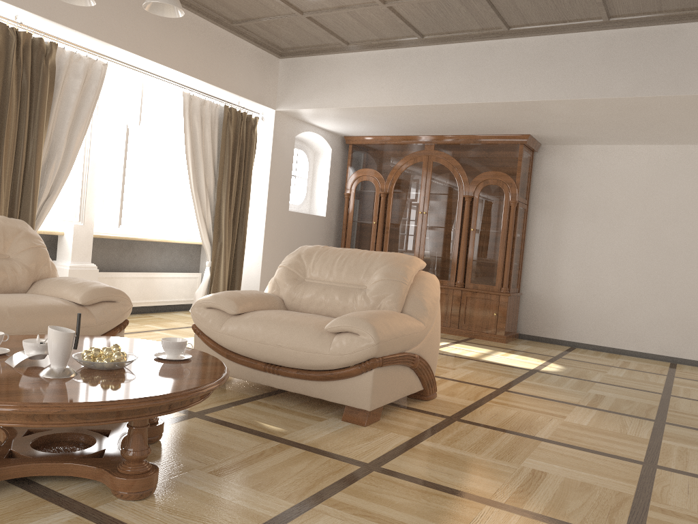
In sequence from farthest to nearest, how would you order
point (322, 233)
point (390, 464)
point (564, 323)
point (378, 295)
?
point (322, 233)
point (564, 323)
point (378, 295)
point (390, 464)

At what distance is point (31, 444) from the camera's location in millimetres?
2242

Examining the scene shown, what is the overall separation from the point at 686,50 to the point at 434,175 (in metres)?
3.04

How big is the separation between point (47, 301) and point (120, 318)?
16.6 inches

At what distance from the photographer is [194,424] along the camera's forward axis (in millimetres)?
2889

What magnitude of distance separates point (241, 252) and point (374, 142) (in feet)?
7.55

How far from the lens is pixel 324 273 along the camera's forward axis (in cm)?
395

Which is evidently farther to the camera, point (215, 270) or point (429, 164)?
point (429, 164)

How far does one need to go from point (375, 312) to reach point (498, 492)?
47.2 inches

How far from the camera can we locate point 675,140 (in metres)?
6.20

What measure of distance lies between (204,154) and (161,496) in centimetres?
441

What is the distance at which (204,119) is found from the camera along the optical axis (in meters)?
5.93

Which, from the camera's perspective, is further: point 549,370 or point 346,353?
point 549,370

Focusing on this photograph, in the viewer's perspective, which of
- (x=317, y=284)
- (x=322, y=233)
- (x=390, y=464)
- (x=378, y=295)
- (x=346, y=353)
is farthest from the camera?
(x=322, y=233)

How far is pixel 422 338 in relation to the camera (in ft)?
11.7

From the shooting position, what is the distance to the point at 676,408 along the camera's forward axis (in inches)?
166

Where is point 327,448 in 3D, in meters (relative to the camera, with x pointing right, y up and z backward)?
(-0.10, -0.84, -2.72)

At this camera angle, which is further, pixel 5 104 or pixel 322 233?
pixel 322 233

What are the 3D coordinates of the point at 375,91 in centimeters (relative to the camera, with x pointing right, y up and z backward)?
(26, 168, -596)

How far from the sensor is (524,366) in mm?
5341

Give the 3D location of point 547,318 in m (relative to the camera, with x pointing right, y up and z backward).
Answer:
(2.31, -0.66, -7.04)

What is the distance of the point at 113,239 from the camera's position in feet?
19.6

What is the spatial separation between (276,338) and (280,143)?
379cm
